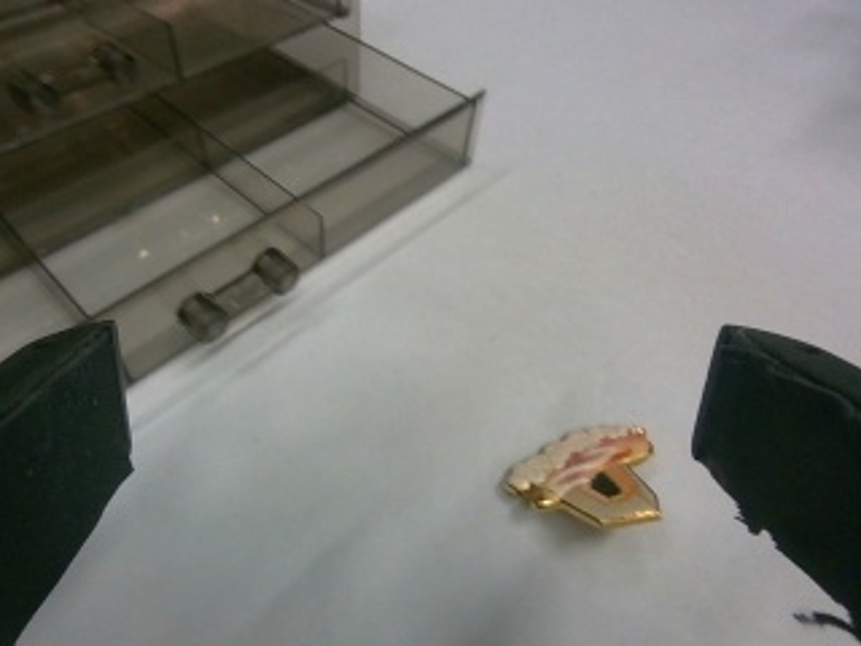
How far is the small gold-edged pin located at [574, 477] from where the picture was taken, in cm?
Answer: Looks like 13.8cm.
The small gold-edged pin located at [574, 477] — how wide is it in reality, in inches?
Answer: Around 1.1in across.
